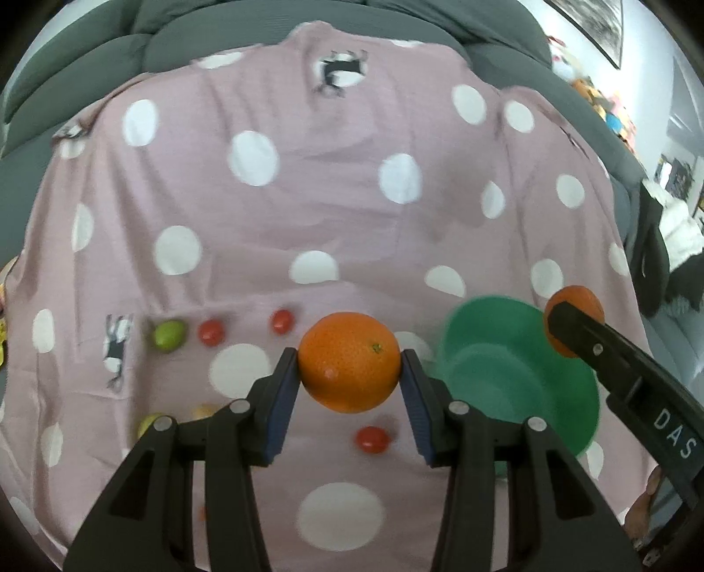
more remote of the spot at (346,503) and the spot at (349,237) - The spot at (349,237)
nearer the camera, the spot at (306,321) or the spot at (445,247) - The spot at (306,321)
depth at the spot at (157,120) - 0.24 m
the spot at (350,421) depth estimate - 0.24 m
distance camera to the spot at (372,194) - 0.35 m
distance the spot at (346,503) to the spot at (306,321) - 0.21 m
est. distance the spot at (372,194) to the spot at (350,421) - 0.28 m
